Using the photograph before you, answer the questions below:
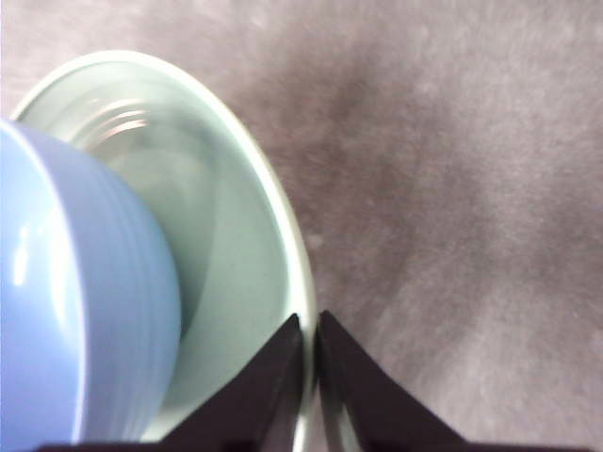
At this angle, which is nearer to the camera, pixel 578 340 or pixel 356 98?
pixel 578 340

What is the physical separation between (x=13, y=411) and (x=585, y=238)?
23.6 centimetres

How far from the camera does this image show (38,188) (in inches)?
7.21

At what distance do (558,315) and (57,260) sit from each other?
20.5cm

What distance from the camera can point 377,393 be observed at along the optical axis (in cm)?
7.9

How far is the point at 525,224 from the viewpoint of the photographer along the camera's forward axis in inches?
6.71

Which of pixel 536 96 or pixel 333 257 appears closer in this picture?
pixel 536 96

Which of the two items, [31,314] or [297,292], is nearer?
[297,292]

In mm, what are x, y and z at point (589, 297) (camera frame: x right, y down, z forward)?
(102, 26, 155)

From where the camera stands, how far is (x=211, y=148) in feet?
0.535

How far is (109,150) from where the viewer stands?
18.6 cm

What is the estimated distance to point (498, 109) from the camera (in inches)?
7.25

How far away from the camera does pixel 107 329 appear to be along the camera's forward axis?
111 millimetres

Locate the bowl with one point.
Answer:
[76,301]

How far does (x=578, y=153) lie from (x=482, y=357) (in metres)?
0.088

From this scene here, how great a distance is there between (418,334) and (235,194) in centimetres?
9.8

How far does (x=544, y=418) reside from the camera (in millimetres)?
154

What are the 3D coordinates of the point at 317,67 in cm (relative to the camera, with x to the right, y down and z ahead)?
(0.5, -8.9, 24.1)
